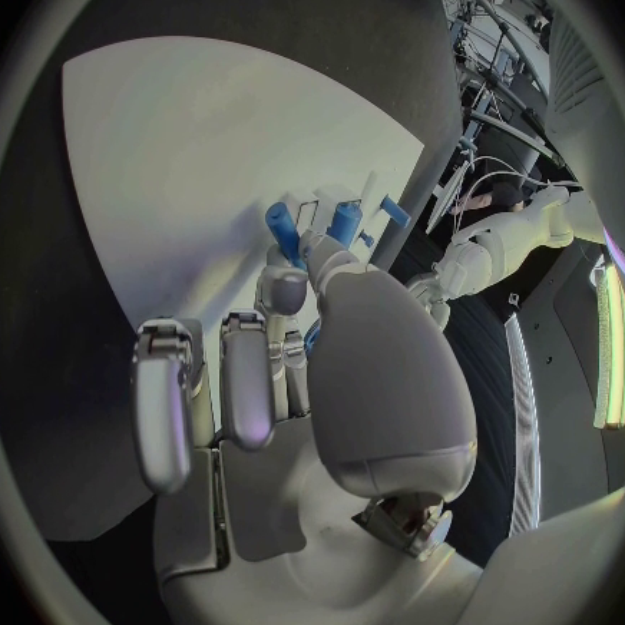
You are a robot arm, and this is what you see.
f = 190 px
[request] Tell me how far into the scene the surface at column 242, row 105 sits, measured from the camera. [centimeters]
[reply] About 6.6 cm.
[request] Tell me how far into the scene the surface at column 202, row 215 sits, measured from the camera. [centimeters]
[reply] About 8.6 cm.
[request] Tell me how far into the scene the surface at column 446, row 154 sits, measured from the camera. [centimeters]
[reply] About 39.8 cm.
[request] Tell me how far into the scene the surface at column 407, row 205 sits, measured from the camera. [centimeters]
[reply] About 38.8 cm.
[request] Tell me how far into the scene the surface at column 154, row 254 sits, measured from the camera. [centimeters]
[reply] About 7.6 cm.
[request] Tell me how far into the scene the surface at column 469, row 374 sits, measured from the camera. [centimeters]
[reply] About 116.7 cm.
